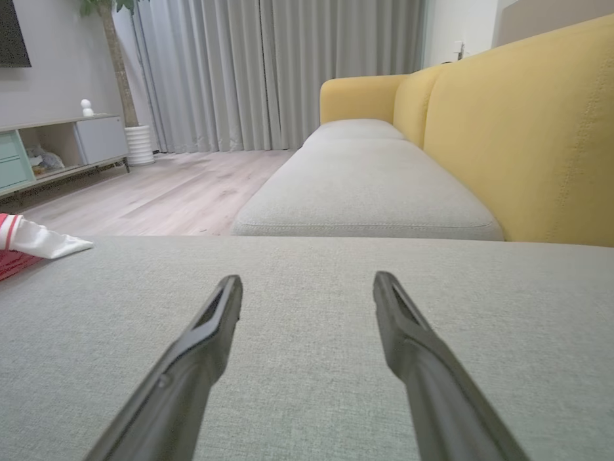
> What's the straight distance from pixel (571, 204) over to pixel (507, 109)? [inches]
They're about 10.9 in apart.
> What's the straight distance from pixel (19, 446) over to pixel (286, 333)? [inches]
They're about 7.7 in apart.
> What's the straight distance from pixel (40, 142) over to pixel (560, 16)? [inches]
They're about 125.9 in apart.
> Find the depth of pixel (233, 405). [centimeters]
The depth is 20.7 cm.
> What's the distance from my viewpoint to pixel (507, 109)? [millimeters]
It's roughly 703 mm from the lens.
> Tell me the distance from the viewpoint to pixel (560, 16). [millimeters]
1068 mm.
